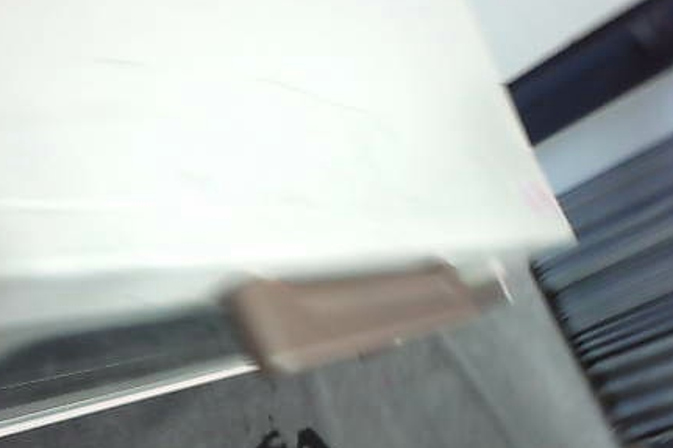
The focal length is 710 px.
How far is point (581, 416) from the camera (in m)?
0.893
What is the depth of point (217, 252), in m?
0.163
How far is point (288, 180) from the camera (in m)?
0.195
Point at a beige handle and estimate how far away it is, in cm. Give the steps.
Pixel: (359, 317)
Opposite edges: (362, 272), (371, 352)
Apparent size = √((371 − 362)² + (352 − 272)²) = 81 px
True size ≈ 2.7 cm
Distance = focal length × true size ÷ apparent size = 710 × 2.7 ÷ 81 = 23.7 cm
